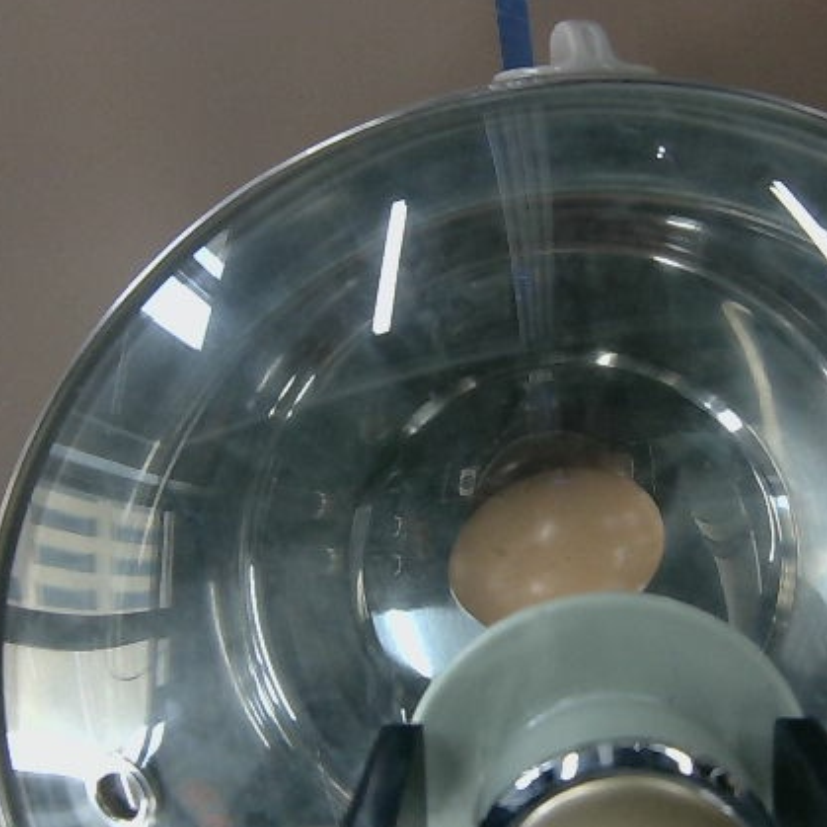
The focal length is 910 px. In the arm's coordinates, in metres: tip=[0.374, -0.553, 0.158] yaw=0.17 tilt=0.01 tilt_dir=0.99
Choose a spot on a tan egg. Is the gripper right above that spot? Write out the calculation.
Tan egg: at (577, 529)
Where the gripper would land: (596, 766)
Offset right in the picture ≈ 0.002 m
Offset up in the picture ≈ 0.025 m
Picture right, in the arm's axes = (cos(yaw), sin(yaw)) = (cos(0.17), sin(0.17)) = (0.986, 0.169)
Picture up, in the arm's axes = (-sin(yaw), cos(yaw)) = (-0.169, 0.986)
Move = offset right * picture right + offset up * picture up = 0.002 * (0.986, 0.169) + 0.025 * (-0.169, 0.986) = (-0.002, 0.025) m
Goal = tip + move = (0.374, -0.553) + (-0.002, 0.025) = (0.372, -0.528) m
Length of the move = sqrt((-0.002)^2 + 0.025^2) = 0.025 m
Lined up (within 0.02 m)? 0.025 >= 0.02, so no
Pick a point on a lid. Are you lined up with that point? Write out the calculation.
Lid: at (709, 293)
Where the gripper would land: (596, 766)
Offset right in the picture ≈ 0.037 m
Offset up in the picture ≈ 0.087 m
Picture right, in the arm's axes = (cos(yaw), sin(yaw)) = (cos(0.17), sin(0.17)) = (0.986, 0.169)
Picture up, in the arm's axes = (-sin(yaw), cos(yaw)) = (-0.169, 0.986)
Move = offset right * picture right + offset up * picture up = 0.037 * (0.986, 0.169) + 0.087 * (-0.169, 0.986) = (0.022, 0.092) m
Goal = tip + move = (0.374, -0.553) + (0.022, 0.092) = (0.396, -0.461) m
Length of the move = sqrt(0.022^2 + 0.092^2) = 0.095 m
Lined up (within 0.02 m)? 0.095 >= 0.02, so no
